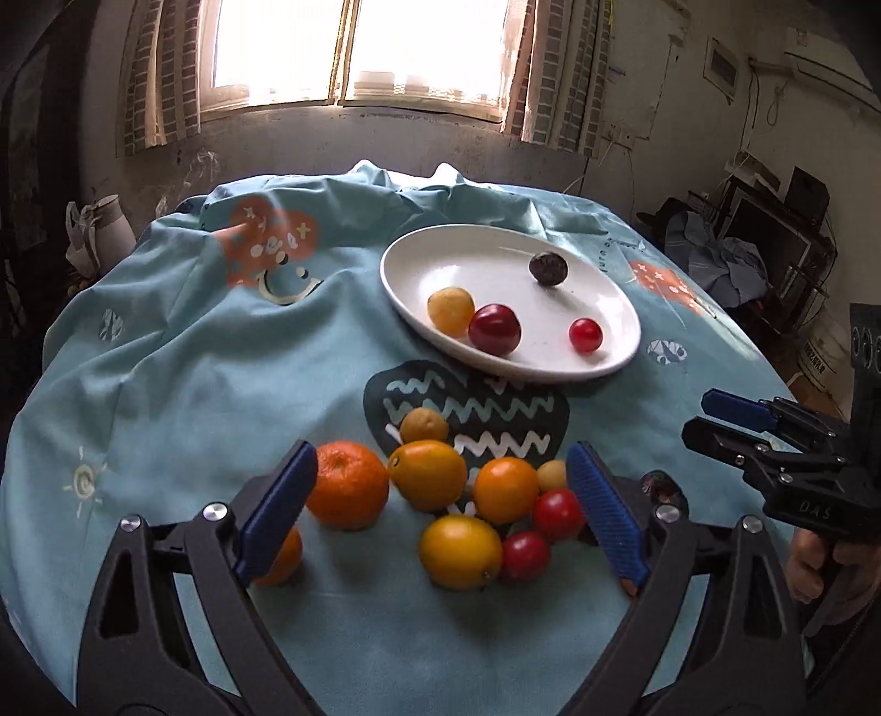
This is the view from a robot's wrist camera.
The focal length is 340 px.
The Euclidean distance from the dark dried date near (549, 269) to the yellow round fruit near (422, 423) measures 242 millimetres.
